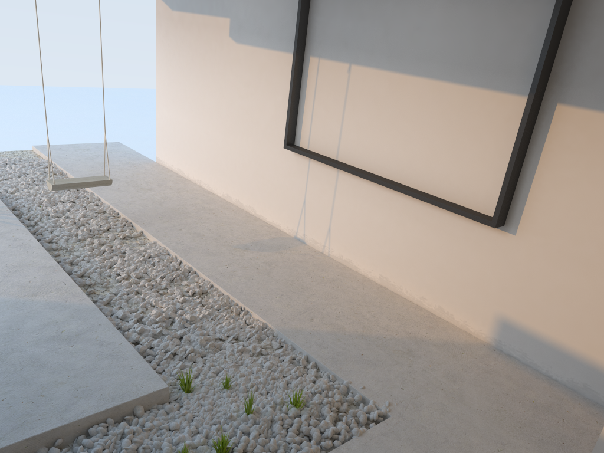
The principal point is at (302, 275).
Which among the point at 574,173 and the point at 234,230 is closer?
the point at 574,173

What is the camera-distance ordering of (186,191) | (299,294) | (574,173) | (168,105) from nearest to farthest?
(574,173), (299,294), (186,191), (168,105)

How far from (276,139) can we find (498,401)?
281 centimetres

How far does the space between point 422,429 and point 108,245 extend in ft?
9.02

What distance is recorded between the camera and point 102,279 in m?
3.58

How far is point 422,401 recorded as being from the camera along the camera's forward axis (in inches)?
106

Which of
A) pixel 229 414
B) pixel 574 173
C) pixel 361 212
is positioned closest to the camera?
pixel 229 414

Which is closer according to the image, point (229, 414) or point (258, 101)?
point (229, 414)

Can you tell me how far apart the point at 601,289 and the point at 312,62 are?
2562mm

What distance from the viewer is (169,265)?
384cm

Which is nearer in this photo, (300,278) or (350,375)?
(350,375)

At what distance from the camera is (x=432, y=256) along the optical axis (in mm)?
3503

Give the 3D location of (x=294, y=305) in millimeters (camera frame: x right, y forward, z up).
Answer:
(-49, 3465, -196)

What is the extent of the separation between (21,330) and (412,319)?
2334 mm

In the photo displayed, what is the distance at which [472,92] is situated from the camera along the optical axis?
9.95 feet

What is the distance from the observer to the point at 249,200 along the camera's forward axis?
195 inches

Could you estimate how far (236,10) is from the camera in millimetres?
4531

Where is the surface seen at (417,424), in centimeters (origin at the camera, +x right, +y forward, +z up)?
(56, 253, -73)

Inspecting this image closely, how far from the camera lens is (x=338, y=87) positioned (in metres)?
3.80

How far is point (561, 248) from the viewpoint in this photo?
2.84 m

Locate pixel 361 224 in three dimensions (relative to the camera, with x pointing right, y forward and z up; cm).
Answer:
(45, 393, 39)

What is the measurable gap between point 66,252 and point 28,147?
236 inches

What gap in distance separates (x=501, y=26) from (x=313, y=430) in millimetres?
2348
